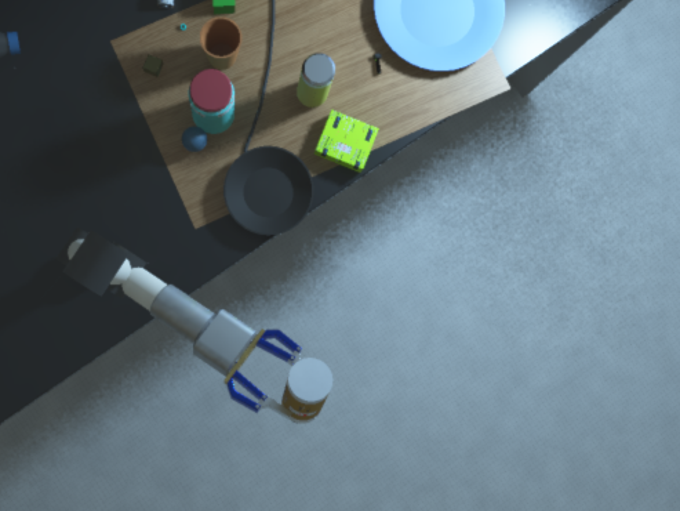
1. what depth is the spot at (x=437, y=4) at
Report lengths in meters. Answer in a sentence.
The distance between the lens and the spot at (x=437, y=4) is 1.59 m.
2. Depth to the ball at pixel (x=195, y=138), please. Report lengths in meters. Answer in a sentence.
The scene depth at the ball at pixel (x=195, y=138) is 1.48 m.
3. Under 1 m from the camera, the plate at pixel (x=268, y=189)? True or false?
false
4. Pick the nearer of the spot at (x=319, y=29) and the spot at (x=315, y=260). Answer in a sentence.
Between the spot at (x=319, y=29) and the spot at (x=315, y=260), the one that comes first in depth is the spot at (x=319, y=29).
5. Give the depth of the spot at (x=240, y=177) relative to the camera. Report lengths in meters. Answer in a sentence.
The spot at (x=240, y=177) has a depth from the camera of 1.52 m.
